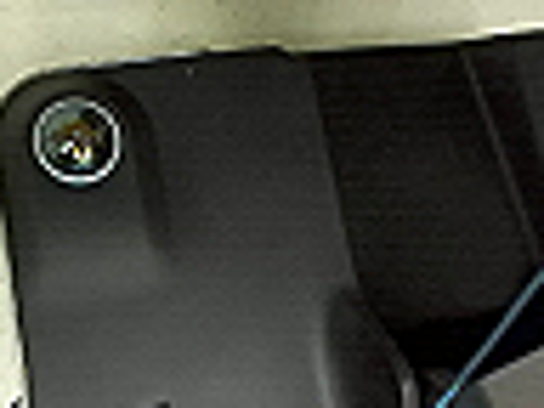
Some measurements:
**Question:** Please verify whether the lens is less than 30cm from pixel column 161, row 31. (yes/no)
**Answer:** No

**Question:** Pixel column 65, row 342 and pixel column 161, row 31: distance (centimetres)? No need to be exact.
**Answer:** 45

**Question:** How far away does pixel column 65, row 342 sit from the point where this was shot (centimetres)? No need to be exact.
**Answer:** 31

**Question:** Please estimate how far pixel column 274, row 263 lies from pixel column 348, row 252. Measure in centimetres. No need to be exact.
**Answer:** 5

**Question:** What's the z-distance of pixel column 274, row 263 from the camera (centimetres)? No need to be exact.
**Answer:** 35

**Question:** What's the range from the camera to pixel column 348, row 252 (centimetres)? No need to be exact.
**Answer:** 36

**Question:** Between pixel column 320, row 133 and pixel column 507, row 178, what's the distance (centimetres)? No need to be exact.
**Answer:** 20

**Question:** Determine whether pixel column 121, row 212 is positioned at a distance of less than 17cm from the camera. (yes/no)
**Answer:** No

